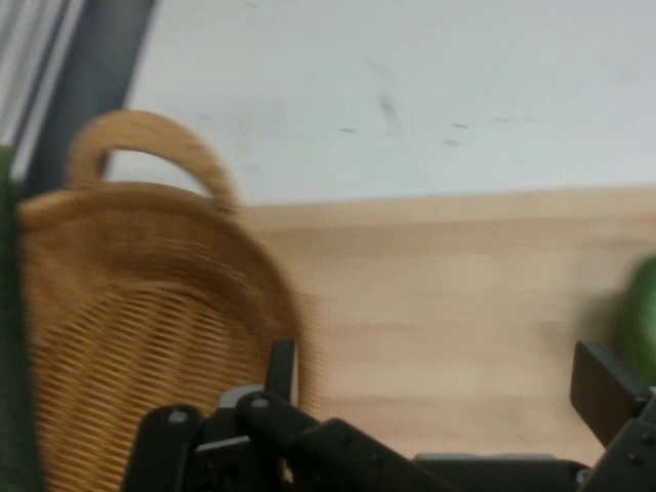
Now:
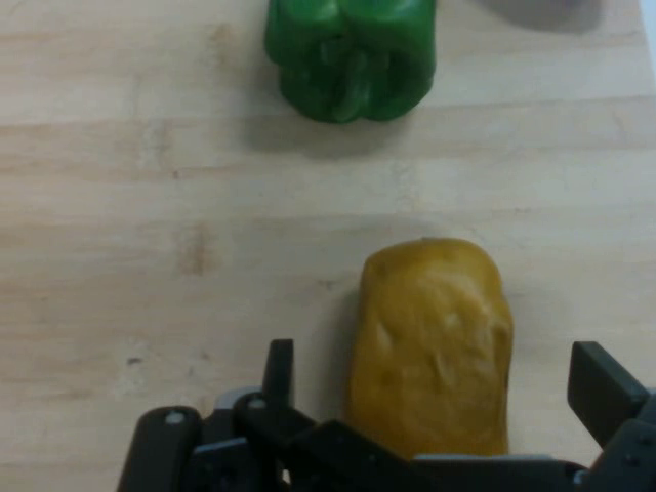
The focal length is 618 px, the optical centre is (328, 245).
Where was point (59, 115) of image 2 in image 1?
[445, 387]
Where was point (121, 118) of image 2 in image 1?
[491, 390]
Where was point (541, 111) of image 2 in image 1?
out of view
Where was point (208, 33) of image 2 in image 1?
[546, 323]
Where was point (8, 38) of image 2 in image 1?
[398, 325]
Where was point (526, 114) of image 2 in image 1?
out of view
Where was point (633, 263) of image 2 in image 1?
out of view
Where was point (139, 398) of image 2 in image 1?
out of view
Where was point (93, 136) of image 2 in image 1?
[473, 405]
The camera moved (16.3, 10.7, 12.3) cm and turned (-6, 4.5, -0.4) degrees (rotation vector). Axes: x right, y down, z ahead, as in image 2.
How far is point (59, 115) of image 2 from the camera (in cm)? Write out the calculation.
Match in image 1: (445, 387)
Lens distortion: small
With the camera's turn undone = (445, 387) rotated by (6, -4.5, 0.4) degrees = (393, 320)
Shift in x = 393 - 59 = 334 px
Pixels from centre = 393 - 328 = 65 px
Depth = (focal length × move right - pixels from centre × move ahead) / shift = (618 × 16.3 - 65 × 12.3) / 334 = (10073.4 - 799.5) / 334 = 9273.9 / 334 = 27.8 cm
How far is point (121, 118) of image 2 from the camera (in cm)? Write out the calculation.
Match in image 1: (491, 390)
Lens distortion: small
With the camera's turn undone = (491, 390) rotated by (6, -4.5, 0.4) degrees = (437, 322)
Shift in x = 437 - 121 = 316 px
Pixels from centre = 437 - 328 = 109 px
Depth = (focal length × move right - pixels from centre × move ahead) / shift = (618 × 16.3 - 109 × 12.3) / 316 = (10073.4 - 1340.7) / 316 = 8732.7 / 316 = 27.6 cm
